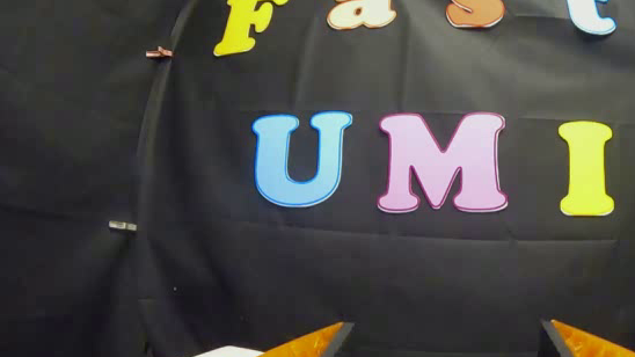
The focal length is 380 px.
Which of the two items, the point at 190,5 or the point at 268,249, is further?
the point at 190,5

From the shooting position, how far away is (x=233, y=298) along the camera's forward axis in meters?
1.15

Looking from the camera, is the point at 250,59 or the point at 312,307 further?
the point at 250,59

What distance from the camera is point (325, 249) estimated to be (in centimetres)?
105.4

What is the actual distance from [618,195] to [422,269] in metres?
0.60

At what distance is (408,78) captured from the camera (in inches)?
43.48

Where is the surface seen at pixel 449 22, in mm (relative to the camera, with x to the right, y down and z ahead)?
(402, -603, 1115)

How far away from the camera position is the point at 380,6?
1219mm

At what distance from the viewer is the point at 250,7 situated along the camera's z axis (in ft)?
4.74

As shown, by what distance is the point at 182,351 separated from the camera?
4.005 feet

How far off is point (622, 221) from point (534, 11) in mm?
859

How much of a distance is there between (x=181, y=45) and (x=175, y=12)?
0.31 m

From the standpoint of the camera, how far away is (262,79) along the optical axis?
129.4cm

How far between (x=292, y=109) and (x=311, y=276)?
58.6cm

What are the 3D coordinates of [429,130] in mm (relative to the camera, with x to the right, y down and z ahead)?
(314, -158, 1038)

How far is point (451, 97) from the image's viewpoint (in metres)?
1.04

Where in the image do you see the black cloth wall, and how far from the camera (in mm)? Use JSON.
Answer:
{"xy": [445, 285], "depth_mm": 916}

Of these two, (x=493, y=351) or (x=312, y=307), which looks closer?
(x=493, y=351)
